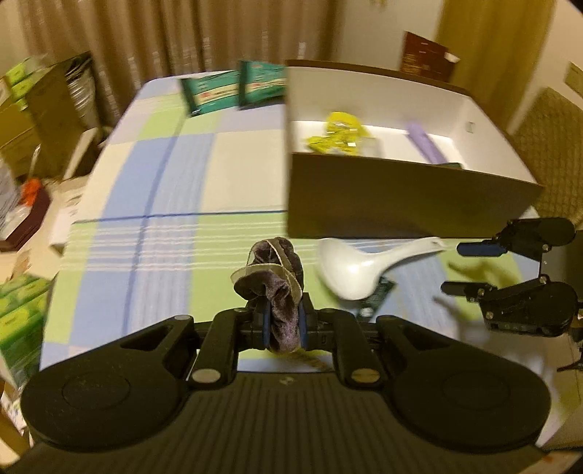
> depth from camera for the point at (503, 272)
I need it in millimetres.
286 millimetres, roughly.
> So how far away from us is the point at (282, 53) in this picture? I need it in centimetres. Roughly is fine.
Maybe 124 centimetres.
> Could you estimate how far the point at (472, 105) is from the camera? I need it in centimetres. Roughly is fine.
About 36 centimetres from the camera.
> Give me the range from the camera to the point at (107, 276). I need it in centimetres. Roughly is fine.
Somewhere near 26 centimetres.
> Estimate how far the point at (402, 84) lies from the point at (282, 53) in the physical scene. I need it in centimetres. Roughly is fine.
I get 114 centimetres.
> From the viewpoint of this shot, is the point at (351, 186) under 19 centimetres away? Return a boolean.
false
